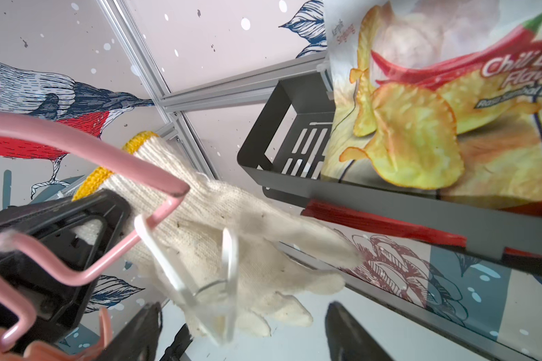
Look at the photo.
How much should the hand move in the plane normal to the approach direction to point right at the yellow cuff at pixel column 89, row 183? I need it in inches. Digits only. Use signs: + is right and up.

-3.1, 1.3

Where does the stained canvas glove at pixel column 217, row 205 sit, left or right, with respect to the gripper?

left

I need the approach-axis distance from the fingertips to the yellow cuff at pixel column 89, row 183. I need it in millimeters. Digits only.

43

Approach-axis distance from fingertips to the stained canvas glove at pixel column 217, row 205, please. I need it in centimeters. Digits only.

4.6

